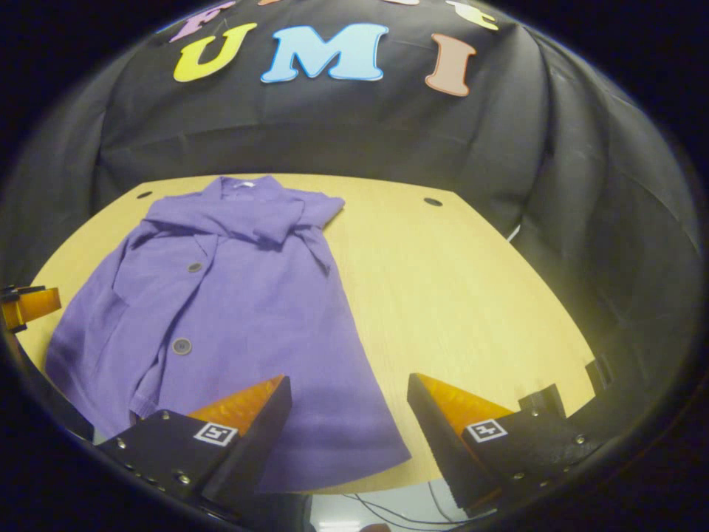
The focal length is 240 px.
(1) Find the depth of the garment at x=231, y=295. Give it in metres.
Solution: Roughly 0.229 metres
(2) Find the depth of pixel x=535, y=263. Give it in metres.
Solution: Roughly 0.599 metres
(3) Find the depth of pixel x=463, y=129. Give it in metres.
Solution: Roughly 0.571 metres
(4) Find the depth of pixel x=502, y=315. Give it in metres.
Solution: Roughly 0.273 metres
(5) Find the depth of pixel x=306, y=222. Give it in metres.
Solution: Roughly 0.347 metres
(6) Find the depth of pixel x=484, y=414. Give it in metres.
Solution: Roughly 0.076 metres
